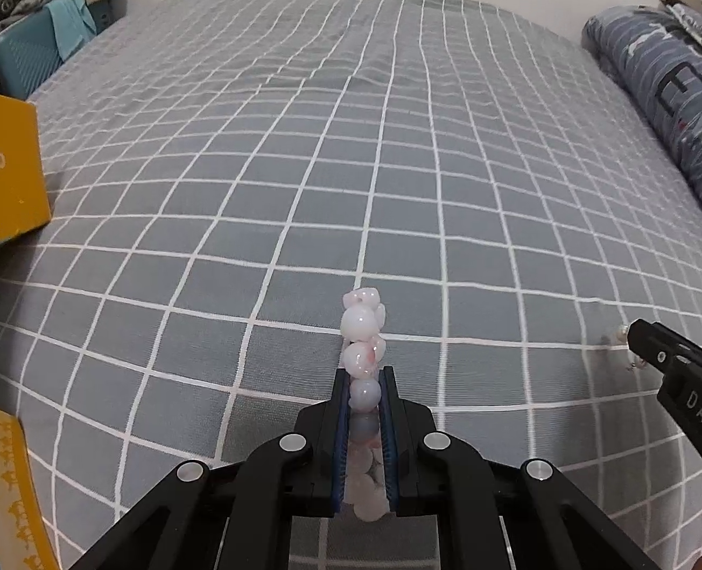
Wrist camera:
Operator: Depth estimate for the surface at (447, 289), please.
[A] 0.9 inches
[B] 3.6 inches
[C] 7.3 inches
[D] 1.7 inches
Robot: C
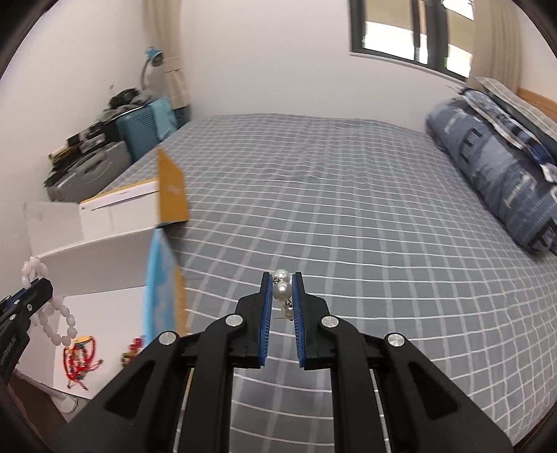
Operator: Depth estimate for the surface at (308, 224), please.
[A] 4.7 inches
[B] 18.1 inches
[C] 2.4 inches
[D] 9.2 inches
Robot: B
